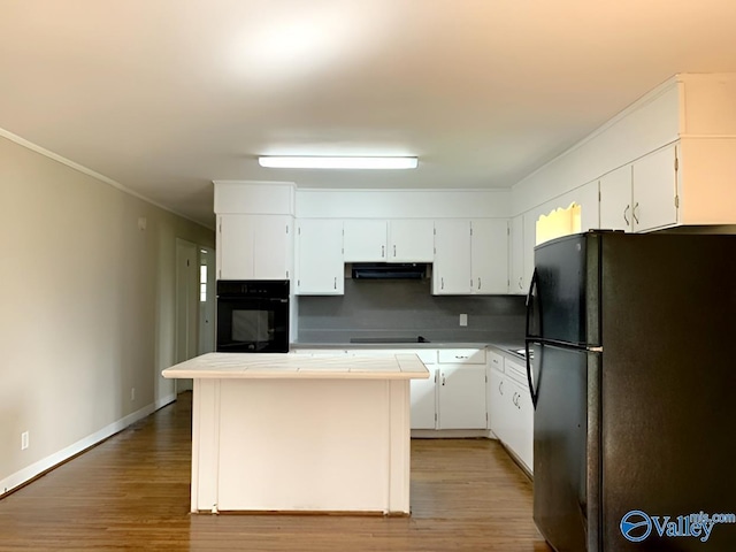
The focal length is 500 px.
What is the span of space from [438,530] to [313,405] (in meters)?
0.99

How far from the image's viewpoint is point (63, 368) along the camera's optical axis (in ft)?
12.7

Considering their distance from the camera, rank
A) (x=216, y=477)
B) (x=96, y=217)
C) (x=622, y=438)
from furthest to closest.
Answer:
1. (x=96, y=217)
2. (x=216, y=477)
3. (x=622, y=438)

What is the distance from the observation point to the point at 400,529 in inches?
109

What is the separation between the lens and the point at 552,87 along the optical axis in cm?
246

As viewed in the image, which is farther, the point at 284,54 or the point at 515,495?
the point at 515,495

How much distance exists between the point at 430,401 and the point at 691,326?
2.78 meters

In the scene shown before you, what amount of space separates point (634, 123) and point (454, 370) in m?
2.64

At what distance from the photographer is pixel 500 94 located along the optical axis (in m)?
2.55

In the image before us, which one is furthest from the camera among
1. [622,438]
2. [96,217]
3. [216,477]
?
[96,217]

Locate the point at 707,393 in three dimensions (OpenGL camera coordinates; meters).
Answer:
(1.45, -0.50, -2.11)

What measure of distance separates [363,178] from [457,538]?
9.74ft

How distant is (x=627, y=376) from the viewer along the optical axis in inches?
83.7

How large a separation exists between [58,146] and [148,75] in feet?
5.36

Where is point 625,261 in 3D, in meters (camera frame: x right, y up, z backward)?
(1.11, 0.06, -2.14)

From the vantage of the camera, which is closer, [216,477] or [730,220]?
[730,220]

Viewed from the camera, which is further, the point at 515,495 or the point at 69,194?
the point at 69,194

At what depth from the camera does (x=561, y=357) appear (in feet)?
7.72

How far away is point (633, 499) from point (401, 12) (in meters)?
2.19

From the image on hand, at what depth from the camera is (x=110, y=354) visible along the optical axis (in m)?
4.62

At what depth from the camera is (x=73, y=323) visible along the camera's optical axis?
3.99 meters

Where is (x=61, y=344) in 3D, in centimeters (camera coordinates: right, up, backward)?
(-237, -53, -384)

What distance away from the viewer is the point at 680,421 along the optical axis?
211cm
